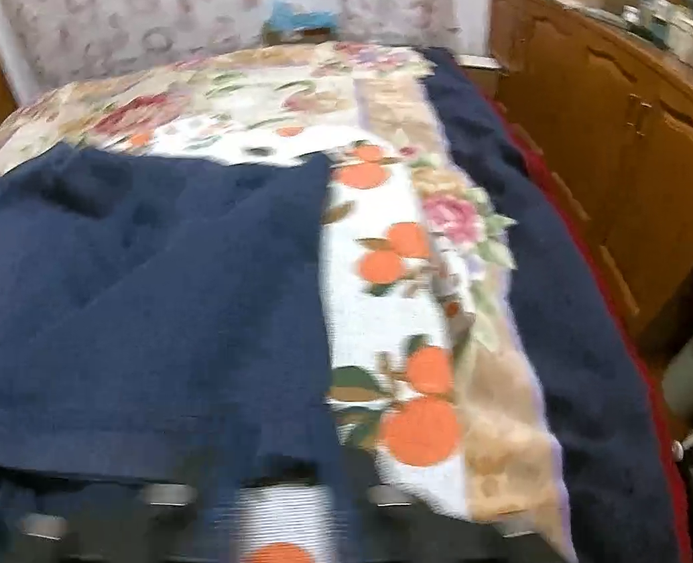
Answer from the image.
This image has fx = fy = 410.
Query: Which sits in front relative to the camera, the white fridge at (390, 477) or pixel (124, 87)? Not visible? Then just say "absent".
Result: absent
Query: depth check: pixel (592, 182) vs pixel (57, 327), which is farther
Result: Pixel (592, 182), by depth.
Query: Locate a navy blanket and estimate the distance from the camera (mm). Not visible? Then just say "absent".
Result: (572, 325), 539 mm
Query: depth check: pixel (14, 305) beyond pixel (444, 122)?
Result: no
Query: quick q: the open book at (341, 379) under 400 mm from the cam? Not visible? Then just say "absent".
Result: absent
Query: How much distance separates the camera from the floral sheet at (404, 285)? Not visible? Then just say "absent".
Result: Around 196 mm.
